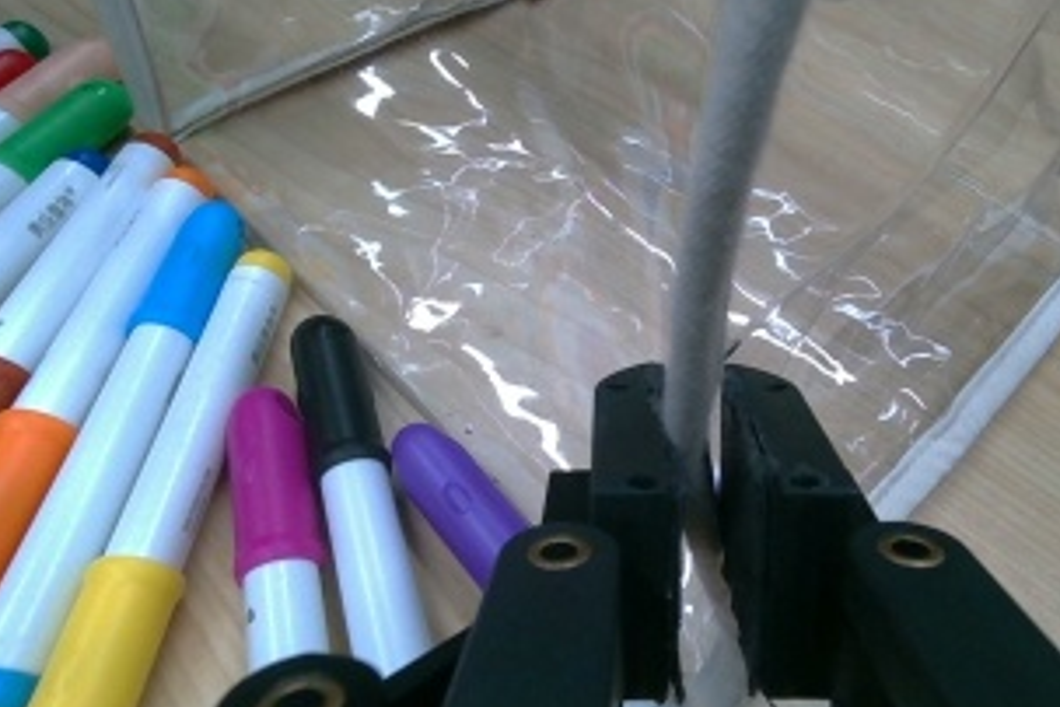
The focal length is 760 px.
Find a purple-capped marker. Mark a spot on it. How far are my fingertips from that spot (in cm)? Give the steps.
Where the fingertips would meet: pixel (688, 419), depth ≈ 11.2 cm
Purple-capped marker: pixel (278, 512), depth ≈ 15.5 cm
Ahead = object depth - fingertip depth = 15.5 - 11.2 = 4.3 cm
Right of the fingertips ≈ -8.0 cm
Down from the fingertips ≈ 2.2 cm
Total distance = √(ahead² + right² + down²) = √(4.3² + (-8.0)² + 2.2²) = 9.3 cm
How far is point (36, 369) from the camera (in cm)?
17.6
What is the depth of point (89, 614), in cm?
14.1
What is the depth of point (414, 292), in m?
0.213
